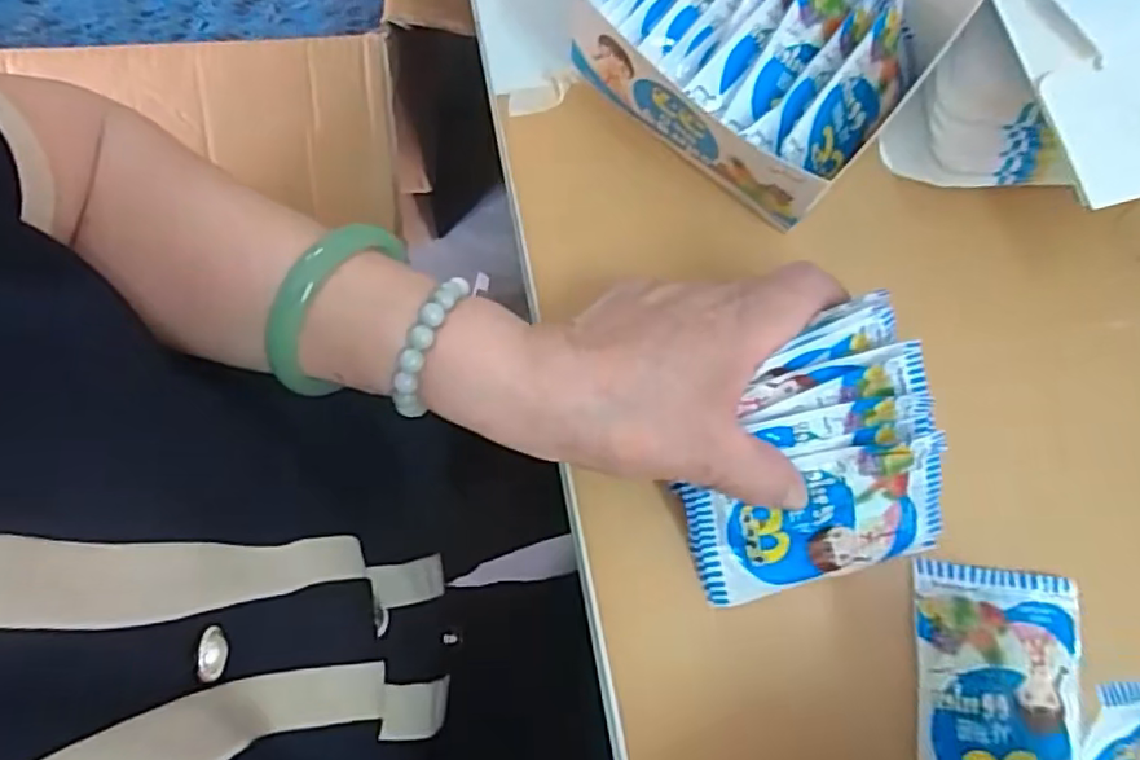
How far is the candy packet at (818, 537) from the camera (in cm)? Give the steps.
Endpoints: (690, 552), (942, 488)
Real size ≈ 10.7 cm
Size in the image = √((942 - 690)² + (552 - 488)²) = 260 px
Focal length ≈ 760 px
Depth = focal length · real size / size in the image = 760 · 10.7 / 260 = 31.3 cm
